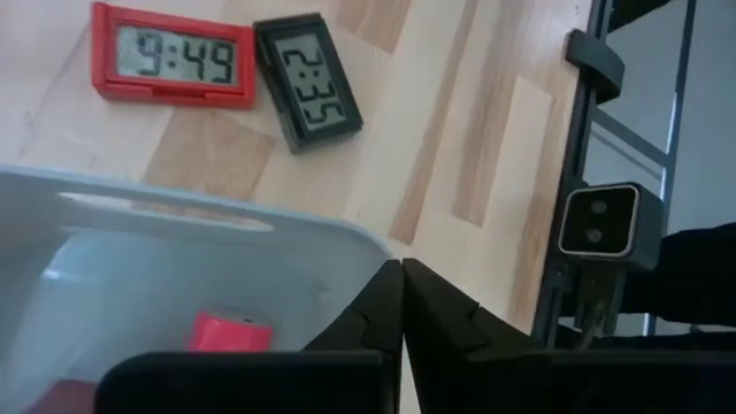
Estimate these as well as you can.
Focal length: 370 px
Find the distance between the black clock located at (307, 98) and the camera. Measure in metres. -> 0.182 metres
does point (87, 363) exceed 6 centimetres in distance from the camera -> yes
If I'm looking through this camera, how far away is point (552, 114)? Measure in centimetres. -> 26.6 centimetres
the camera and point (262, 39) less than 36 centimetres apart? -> yes
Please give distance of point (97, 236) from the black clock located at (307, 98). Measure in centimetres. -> 10.9 centimetres
